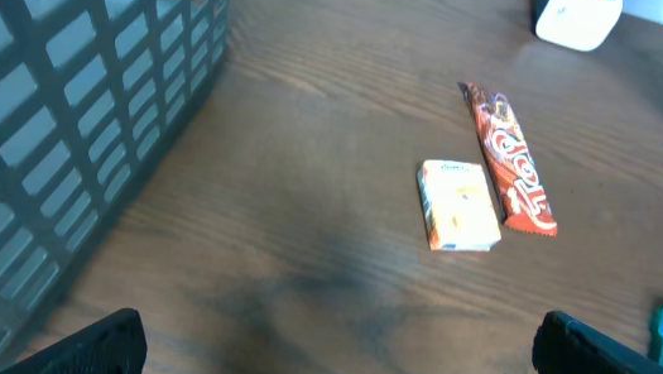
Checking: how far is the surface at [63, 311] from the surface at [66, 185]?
103 mm.
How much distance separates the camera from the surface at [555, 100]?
457 mm.
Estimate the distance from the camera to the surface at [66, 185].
209 mm.
